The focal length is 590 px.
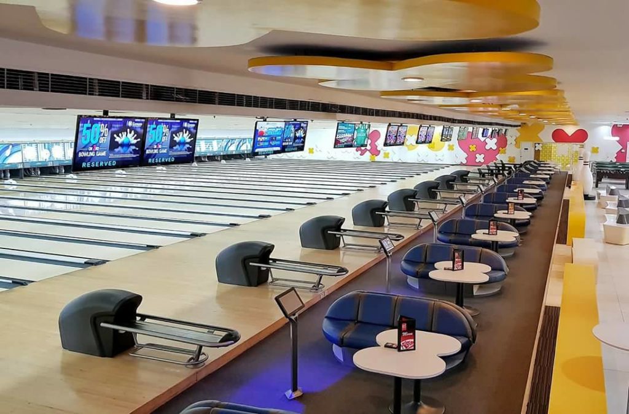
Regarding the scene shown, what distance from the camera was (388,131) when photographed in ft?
66.2

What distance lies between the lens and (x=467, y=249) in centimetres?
655

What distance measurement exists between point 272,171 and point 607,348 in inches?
625

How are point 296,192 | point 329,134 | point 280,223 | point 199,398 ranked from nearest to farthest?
point 199,398
point 280,223
point 296,192
point 329,134

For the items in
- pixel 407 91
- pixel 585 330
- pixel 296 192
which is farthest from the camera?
pixel 296 192

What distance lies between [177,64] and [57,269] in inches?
111

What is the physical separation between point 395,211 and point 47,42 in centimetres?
694

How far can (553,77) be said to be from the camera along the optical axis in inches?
273

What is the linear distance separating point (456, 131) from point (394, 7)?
25.1 meters

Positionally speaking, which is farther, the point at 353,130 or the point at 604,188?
the point at 604,188

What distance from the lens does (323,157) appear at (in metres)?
27.9

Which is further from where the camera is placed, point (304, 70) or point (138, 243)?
point (138, 243)

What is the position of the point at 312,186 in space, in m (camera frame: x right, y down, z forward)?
(-0.04, -0.57, 16.69)

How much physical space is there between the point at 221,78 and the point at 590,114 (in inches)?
527

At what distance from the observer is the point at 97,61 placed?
18.5 feet

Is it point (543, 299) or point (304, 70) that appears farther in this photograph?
point (543, 299)

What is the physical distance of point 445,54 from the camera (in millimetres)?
4340

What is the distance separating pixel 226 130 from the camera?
22578mm

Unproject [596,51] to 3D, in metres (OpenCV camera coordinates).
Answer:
(2.30, -1.27, 4.82)

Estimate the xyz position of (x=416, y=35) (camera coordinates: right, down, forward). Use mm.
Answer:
(512, -866, 2969)

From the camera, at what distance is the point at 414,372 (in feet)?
10.4

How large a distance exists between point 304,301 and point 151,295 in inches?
60.2

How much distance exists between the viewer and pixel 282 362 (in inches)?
178
